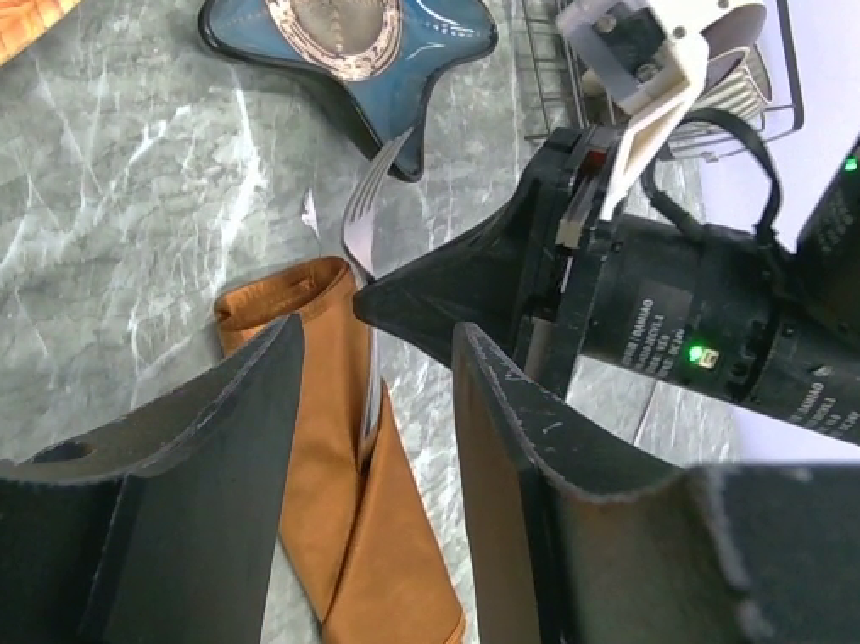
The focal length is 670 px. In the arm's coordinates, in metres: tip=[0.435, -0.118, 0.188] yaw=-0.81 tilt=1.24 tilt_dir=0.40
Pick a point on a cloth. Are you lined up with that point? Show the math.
Cloth: at (360, 546)
Where the gripper would land, going straight down: (83, 356)
Gap right in the picture ≈ 0.144 m
Gap up in the picture ≈ -0.090 m
Picture right, in the arm's axes = (cos(yaw), sin(yaw)) = (cos(-0.81), sin(-0.81)) = (0.689, -0.724)
Picture up, in the arm's axes = (-sin(yaw), cos(yaw)) = (0.724, 0.689)
Move = gap right × picture right + gap up × picture up = 0.144 × (0.689, -0.724) + (-0.090) × (0.724, 0.689) = (0.034, -0.166) m
New position = tip + move = (0.435, -0.118) + (0.034, -0.166) = (0.469, -0.284) m
Length of the move = √(0.034² + (-0.166)²) = 0.169 m
Lined up (within 0.02 m)? 0.169 ≥ 0.02, so no
